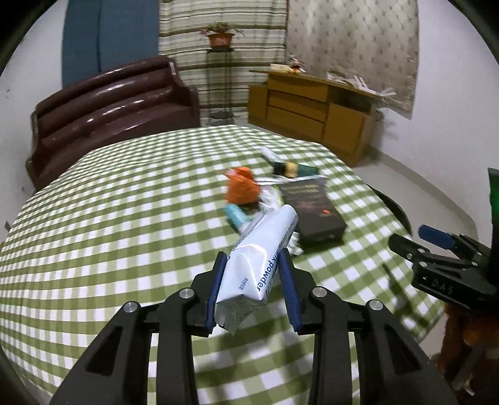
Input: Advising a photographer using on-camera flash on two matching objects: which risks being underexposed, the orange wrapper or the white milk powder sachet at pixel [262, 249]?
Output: The orange wrapper.
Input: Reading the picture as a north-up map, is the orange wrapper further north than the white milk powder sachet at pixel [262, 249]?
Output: Yes.
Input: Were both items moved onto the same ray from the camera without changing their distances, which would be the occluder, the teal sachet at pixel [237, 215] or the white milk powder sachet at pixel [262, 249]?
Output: The white milk powder sachet.
